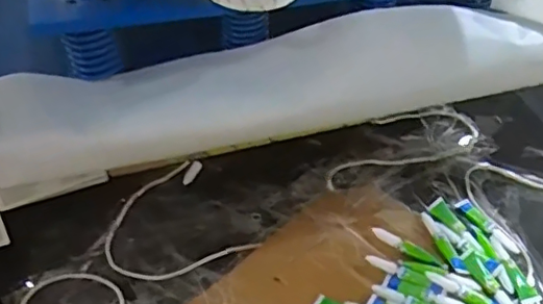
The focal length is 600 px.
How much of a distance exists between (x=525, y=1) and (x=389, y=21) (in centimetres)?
18.0

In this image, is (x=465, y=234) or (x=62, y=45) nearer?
(x=62, y=45)

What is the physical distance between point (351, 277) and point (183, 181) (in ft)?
0.733

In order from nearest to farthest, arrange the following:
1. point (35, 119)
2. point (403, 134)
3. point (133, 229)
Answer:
point (35, 119)
point (133, 229)
point (403, 134)

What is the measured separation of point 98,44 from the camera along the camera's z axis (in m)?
0.537

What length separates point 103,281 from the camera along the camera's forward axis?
1.965 feet

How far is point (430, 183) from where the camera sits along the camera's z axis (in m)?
0.694

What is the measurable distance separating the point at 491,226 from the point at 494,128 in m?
0.178

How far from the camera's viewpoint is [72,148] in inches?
20.17

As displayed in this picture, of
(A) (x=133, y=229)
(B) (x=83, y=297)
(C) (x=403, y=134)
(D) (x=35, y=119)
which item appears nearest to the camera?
(D) (x=35, y=119)

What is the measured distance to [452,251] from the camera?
61.6 cm

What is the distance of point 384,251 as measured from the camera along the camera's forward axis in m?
0.615

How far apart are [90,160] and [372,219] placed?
29.9 centimetres

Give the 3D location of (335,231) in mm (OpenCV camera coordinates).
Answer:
(67, 83, 630)

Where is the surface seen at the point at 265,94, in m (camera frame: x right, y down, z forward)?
(-0.005, -0.053, 0.550)

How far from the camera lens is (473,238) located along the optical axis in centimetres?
63.0

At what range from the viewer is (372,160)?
2.356ft

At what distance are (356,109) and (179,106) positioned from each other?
0.167 meters

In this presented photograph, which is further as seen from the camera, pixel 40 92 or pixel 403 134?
pixel 403 134

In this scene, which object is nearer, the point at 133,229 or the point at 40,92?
the point at 40,92

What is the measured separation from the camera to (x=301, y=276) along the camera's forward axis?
59.2 centimetres

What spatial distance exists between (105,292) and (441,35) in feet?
1.336

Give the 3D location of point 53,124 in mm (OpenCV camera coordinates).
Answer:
(-183, -23, 515)
